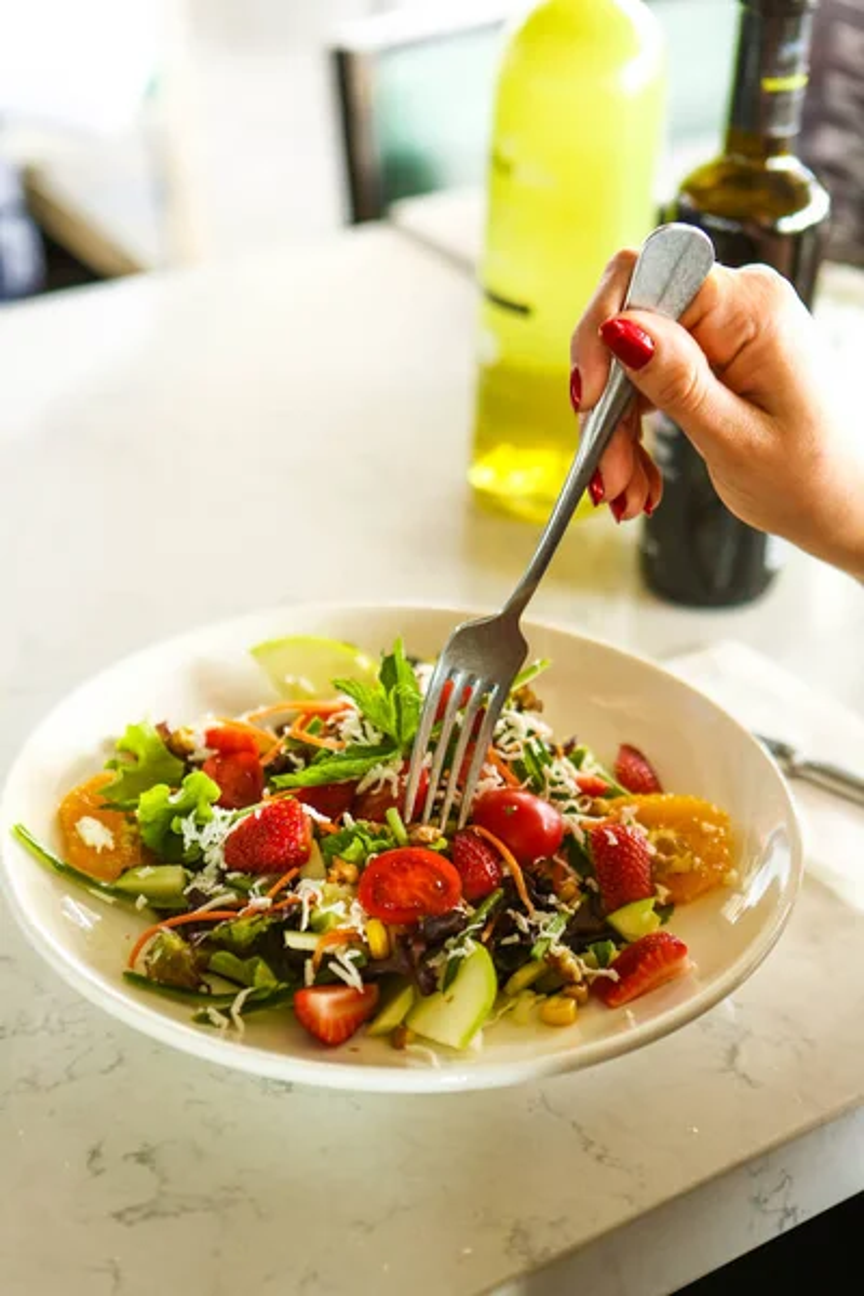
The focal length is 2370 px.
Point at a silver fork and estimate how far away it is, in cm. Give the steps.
Location: (500, 636)
Edge pixels: (413, 817), (690, 225)
Apparent size = sqrt((690 - 413)^2 + (817 - 225)^2) = 654 px
Real size: about 20.3 cm
Distance = focal length * real size / apparent size = 2370 * 20.3 / 654 = 73.6 cm
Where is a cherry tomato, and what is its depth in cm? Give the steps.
Location: (409, 886)
Edge pixels: (359, 888), (461, 882)
Apparent size = sqrt((461 - 359)^2 + (888 - 882)^2) = 102 px
Real size: about 3.0 cm
Distance = focal length * real size / apparent size = 2370 * 3.0 / 102 = 69.7 cm
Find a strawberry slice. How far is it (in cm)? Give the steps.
Location: (644, 968)
Edge pixels: (601, 996), (683, 942)
Apparent size = sqrt((683 - 601)^2 + (996 - 942)^2) = 98 px
Real size: about 2.9 cm
Distance = focal length * real size / apparent size = 2370 * 2.9 / 98 = 70.1 cm
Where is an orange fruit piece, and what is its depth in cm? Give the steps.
Location: (683, 841)
Edge pixels: (642, 798), (722, 884)
Apparent size = sqrt((722 - 642)^2 + (884 - 798)^2) = 117 px
Real size: about 3.7 cm
Distance = focal length * real size / apparent size = 2370 * 3.7 / 117 = 74.9 cm
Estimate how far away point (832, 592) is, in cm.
95.9
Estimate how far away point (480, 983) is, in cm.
67.8
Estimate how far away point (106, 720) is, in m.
0.791
